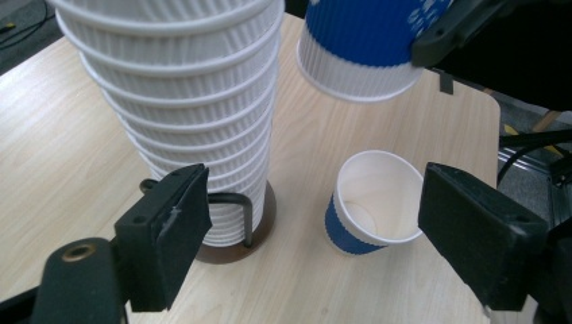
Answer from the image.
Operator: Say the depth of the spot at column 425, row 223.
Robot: Around 84mm
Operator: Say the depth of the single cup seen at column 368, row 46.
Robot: Around 133mm
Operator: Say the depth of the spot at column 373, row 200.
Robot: Around 300mm
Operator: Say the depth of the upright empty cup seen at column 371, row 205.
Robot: Around 306mm
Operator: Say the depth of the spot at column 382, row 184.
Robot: Around 276mm
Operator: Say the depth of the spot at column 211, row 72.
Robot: Around 95mm
